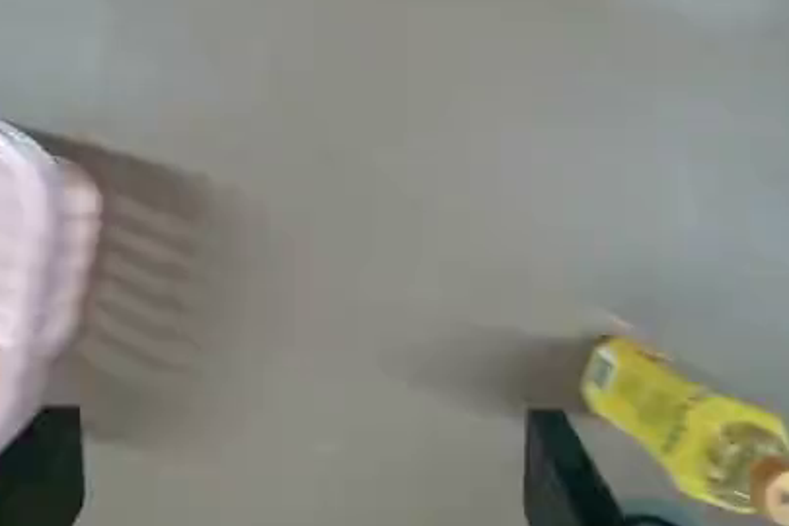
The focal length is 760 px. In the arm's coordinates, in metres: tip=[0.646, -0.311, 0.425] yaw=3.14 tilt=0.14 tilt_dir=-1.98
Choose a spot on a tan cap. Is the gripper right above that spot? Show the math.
Tan cap: pixel (784, 489)
Spot straight below the gripper: (315, 242)
Error right in the image ≈ 0.227 m
Error up in the image ≈ -0.103 m
Image right, in the arm's axes = (cos(yaw), sin(yaw)) = (cos(3.14), sin(3.14)) = (-1.000, 0.002)
Image up, in the arm's axes = (-sin(yaw), cos(yaw)) = (-0.002, -1.000)
Move = error right × image right + error up × image up = 0.227 × (-1.000, 0.002) + (-0.103) × (-0.002, -1.000) = (-0.227, 0.103) m
Goal = tip + move = (0.646, -0.311) + (-0.227, 0.103) = (0.419, -0.208) m
Length of the move = √((-0.227)² + 0.103²) = 0.249 m
Lined up (within 0.02 m)? 0.249 ≥ 0.02, so no
